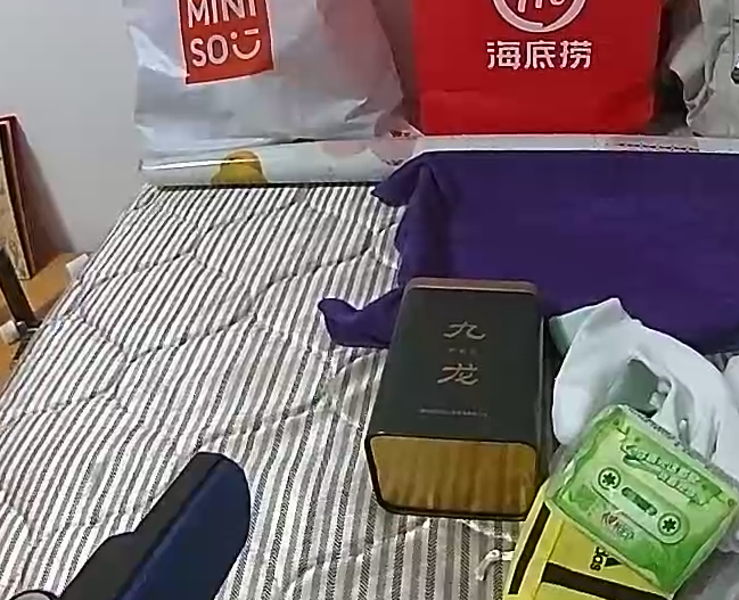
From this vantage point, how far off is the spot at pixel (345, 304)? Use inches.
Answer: 17.4 inches
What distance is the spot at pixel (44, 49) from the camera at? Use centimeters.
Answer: 77.1 centimeters
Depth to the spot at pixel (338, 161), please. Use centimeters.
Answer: 60.2 centimeters
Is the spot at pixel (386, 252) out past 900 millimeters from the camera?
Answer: No
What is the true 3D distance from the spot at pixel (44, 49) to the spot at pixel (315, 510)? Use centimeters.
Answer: 70.0 centimeters
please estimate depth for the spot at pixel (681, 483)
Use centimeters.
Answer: 26.1 centimeters
